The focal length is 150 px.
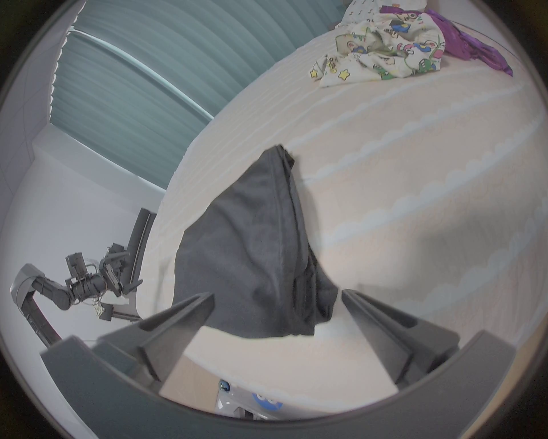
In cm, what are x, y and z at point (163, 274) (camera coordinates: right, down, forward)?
(-34.0, 16.7, 37.8)

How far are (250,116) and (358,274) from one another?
0.512m

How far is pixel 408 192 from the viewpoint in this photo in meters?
0.098

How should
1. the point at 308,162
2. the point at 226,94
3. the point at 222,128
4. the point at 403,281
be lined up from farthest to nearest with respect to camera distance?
the point at 226,94, the point at 222,128, the point at 308,162, the point at 403,281

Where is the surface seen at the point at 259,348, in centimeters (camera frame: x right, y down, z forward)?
(-1.4, 13.1, 12.3)

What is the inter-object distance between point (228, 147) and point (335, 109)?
1.039ft

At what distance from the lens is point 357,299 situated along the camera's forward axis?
0.073 metres

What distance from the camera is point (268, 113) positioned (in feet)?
1.093

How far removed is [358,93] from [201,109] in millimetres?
1674

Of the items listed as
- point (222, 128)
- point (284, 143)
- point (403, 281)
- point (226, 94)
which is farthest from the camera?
point (226, 94)

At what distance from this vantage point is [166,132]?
1357 millimetres

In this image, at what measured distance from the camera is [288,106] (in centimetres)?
28.4

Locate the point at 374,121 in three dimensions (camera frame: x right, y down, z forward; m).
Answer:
(0.124, -0.121, 0.140)

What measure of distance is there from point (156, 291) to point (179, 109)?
67.71 inches

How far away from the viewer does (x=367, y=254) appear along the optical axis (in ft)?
0.342

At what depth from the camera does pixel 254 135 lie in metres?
0.322

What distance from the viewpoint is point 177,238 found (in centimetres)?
39.0

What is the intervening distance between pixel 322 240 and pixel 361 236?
3.5 cm

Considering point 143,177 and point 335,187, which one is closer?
point 335,187

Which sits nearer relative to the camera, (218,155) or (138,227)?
(218,155)

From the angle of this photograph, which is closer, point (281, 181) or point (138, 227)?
point (281, 181)

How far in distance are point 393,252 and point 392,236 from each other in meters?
0.013

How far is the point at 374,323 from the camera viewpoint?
2.06 inches
